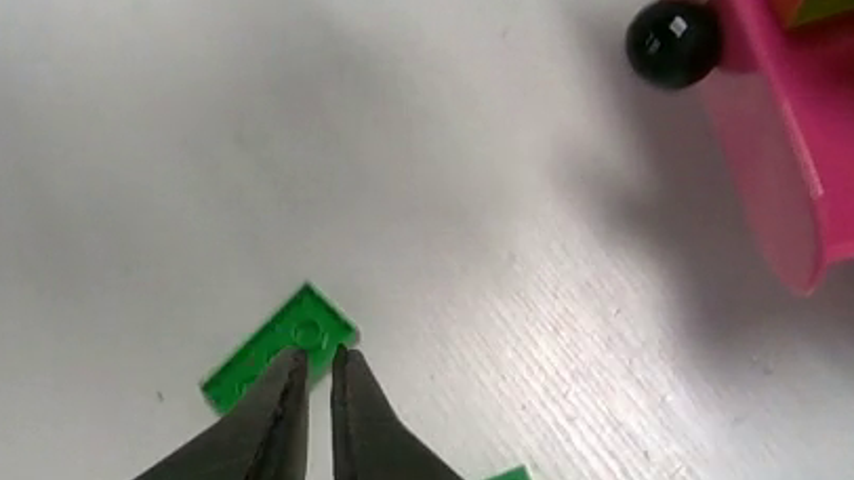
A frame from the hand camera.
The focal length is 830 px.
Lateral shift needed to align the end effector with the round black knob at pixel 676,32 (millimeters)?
right 106mm
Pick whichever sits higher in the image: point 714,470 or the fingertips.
the fingertips
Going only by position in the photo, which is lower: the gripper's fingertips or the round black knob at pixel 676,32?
the gripper's fingertips
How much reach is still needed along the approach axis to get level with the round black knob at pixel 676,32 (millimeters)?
142mm
